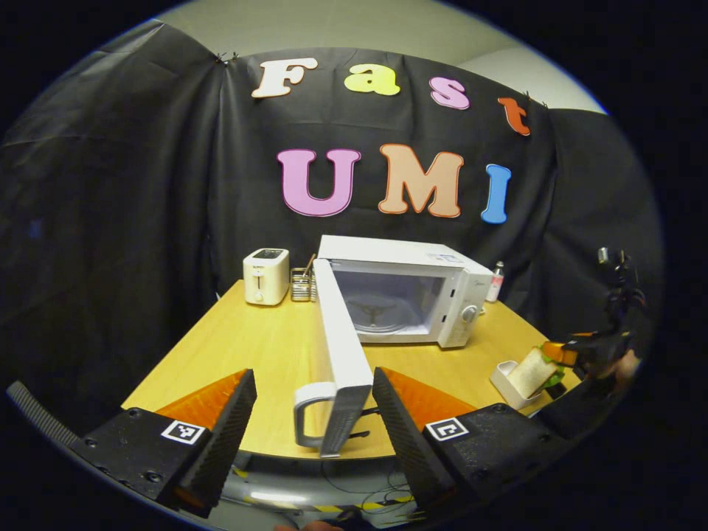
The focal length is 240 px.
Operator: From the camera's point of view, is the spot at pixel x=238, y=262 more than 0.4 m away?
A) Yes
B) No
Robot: A
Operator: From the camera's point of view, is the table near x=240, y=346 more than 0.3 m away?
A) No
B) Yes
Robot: B
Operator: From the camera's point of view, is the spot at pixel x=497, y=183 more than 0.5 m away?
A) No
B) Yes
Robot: B
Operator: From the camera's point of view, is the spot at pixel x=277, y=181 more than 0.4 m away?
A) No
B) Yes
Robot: B
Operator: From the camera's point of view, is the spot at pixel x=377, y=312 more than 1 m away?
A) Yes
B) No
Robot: B
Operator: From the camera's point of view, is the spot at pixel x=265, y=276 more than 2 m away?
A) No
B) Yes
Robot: A
